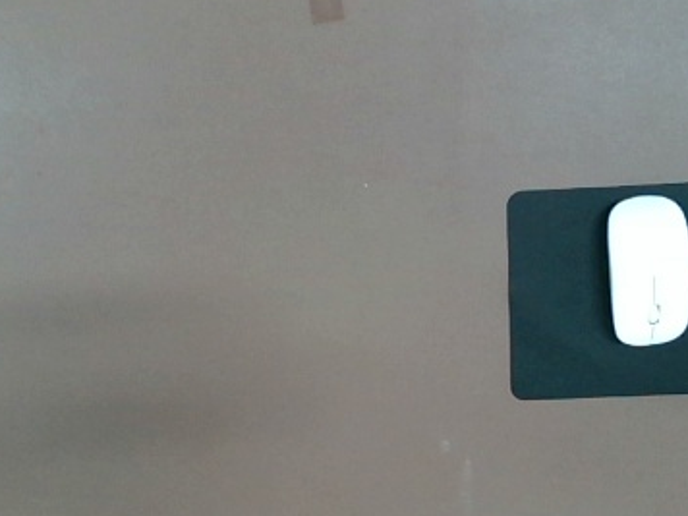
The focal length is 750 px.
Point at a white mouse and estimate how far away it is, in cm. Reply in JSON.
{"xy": [650, 238], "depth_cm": 53.6}
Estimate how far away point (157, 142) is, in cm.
56.4
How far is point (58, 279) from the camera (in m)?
0.584
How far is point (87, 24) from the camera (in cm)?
55.3
